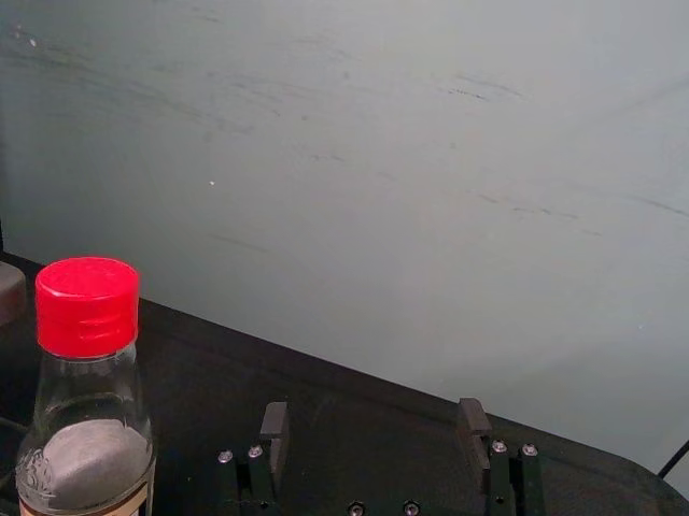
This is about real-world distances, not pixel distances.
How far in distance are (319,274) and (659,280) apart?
505 mm

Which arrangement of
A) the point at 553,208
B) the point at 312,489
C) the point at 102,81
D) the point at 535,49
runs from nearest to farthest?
the point at 312,489
the point at 535,49
the point at 553,208
the point at 102,81

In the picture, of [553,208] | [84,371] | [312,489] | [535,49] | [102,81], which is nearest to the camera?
[84,371]

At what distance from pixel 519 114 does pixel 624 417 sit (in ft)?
1.74

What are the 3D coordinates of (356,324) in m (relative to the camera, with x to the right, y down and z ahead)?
(0.023, 0.113, 0.733)

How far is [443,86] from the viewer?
56.8 cm

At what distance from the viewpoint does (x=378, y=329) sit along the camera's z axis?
2.389ft

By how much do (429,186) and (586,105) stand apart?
8.79 inches

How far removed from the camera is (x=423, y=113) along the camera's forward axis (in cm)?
58.5

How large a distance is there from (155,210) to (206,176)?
119 millimetres

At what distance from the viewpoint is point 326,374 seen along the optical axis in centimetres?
58.2

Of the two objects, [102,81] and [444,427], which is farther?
[102,81]

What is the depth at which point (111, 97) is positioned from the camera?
66.6cm

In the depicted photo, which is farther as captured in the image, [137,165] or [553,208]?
[137,165]

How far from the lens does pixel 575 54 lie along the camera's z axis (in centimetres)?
52.3

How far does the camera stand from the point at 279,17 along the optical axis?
577mm

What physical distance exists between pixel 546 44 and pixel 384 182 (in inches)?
10.57

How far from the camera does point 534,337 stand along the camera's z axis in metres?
0.68

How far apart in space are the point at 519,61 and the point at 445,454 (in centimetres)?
50.3

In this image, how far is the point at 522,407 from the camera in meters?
0.73

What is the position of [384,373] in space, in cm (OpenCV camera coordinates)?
(7.4, 20.6, 76.0)

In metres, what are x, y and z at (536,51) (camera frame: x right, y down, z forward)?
(0.243, -0.263, 0.530)

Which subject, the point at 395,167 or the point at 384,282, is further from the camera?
the point at 384,282
